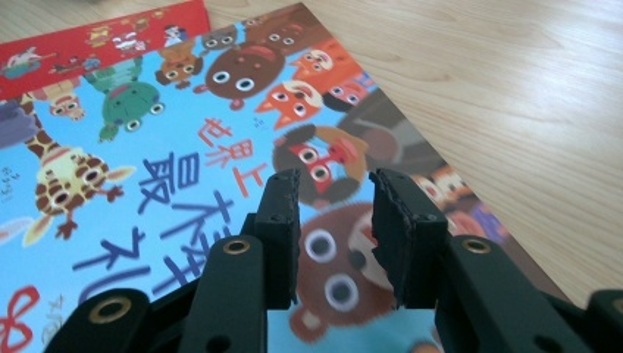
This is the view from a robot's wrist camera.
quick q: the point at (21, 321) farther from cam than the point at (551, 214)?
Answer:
no
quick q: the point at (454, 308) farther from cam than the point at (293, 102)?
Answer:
no
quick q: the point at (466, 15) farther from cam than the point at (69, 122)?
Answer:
yes
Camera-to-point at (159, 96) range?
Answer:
The point at (159, 96) sits about 172 mm away.
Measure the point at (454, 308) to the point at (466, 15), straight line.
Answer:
It comes to 226 mm.
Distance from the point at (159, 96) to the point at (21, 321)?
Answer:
~114 mm
